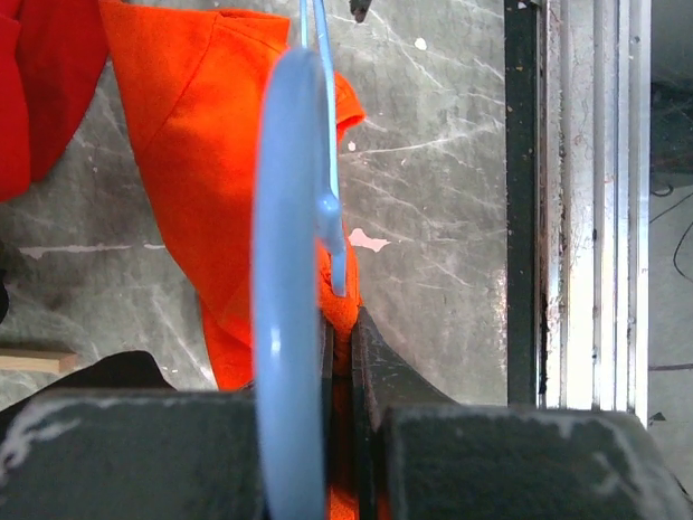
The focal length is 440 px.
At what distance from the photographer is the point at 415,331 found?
383 millimetres

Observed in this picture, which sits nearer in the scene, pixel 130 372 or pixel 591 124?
pixel 130 372

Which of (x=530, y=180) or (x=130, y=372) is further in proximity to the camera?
(x=530, y=180)

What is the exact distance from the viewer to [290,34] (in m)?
0.379

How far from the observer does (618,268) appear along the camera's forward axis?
0.378 meters

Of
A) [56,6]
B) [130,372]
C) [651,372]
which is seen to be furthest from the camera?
[651,372]

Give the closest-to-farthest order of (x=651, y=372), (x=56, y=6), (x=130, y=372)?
(x=130, y=372), (x=56, y=6), (x=651, y=372)

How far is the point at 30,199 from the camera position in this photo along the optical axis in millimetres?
387

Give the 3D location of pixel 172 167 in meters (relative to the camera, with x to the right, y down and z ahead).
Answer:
(-0.137, -0.073, 0.344)

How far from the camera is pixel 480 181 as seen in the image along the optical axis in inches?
14.89

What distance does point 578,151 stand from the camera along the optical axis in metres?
0.377

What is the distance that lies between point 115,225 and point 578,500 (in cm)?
42.1

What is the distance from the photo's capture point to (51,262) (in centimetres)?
38.8

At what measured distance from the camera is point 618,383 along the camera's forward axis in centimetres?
38.0

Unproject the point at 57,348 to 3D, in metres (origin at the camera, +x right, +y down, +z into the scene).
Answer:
(-0.259, 0.079, 0.390)

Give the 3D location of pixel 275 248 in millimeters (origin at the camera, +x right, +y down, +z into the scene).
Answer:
(-8, -1, 47)

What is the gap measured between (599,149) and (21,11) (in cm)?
49.4

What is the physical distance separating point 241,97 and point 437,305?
23.4 centimetres

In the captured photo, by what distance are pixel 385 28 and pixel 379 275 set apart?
0.214 metres

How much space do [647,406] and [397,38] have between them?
0.391 metres

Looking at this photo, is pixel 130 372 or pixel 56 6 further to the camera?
pixel 56 6

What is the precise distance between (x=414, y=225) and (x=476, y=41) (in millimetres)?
168

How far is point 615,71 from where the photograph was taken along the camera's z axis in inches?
14.74
